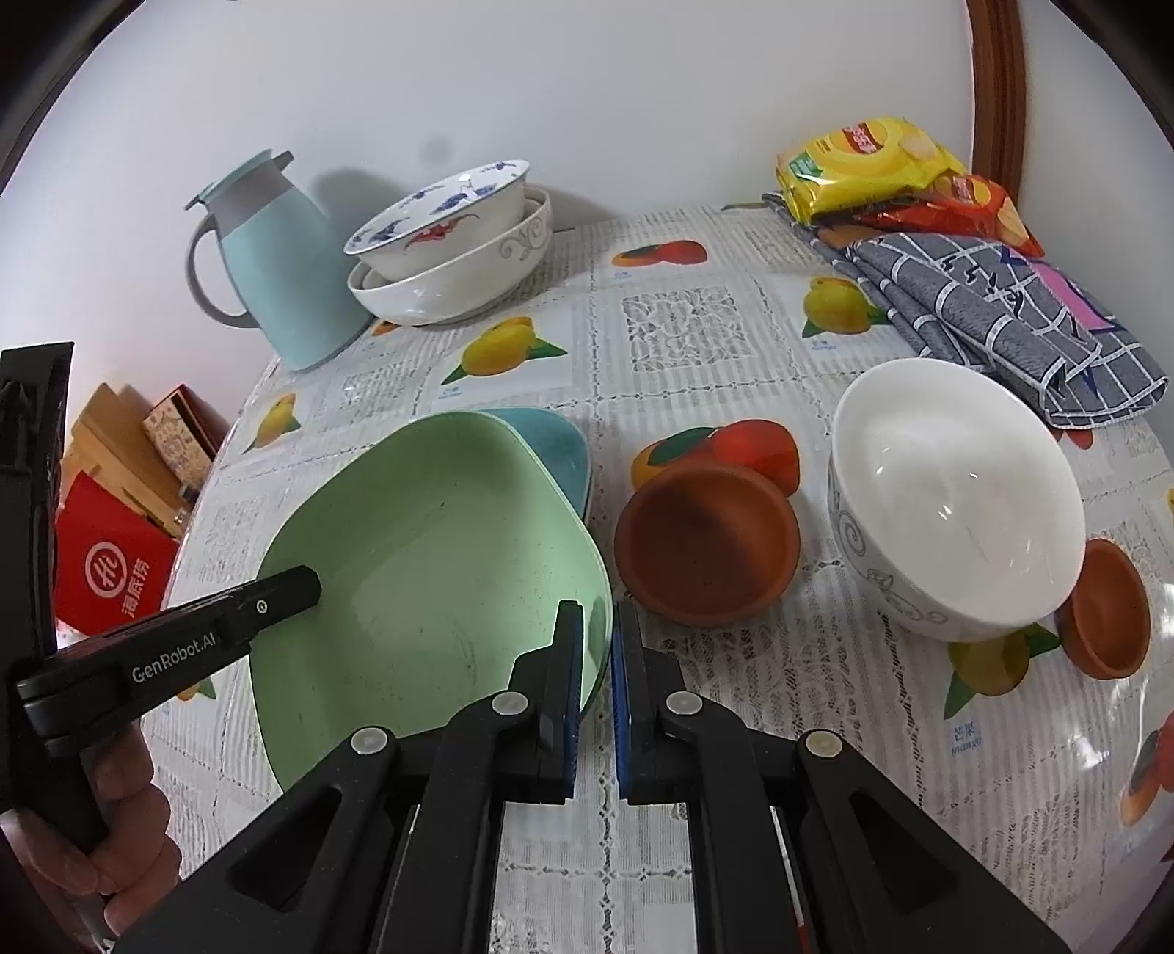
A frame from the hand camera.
Grasp planning: width of the large brown bowl seen at 708,543?
Approximately 0.073 m
Along the viewing direction, how far away is the large brown bowl seen at 708,543?
Approximately 0.184 m
Distance, the large brown bowl seen at 708,543 to the white patterned bowl seen at 954,505?
Approximately 0.130 m
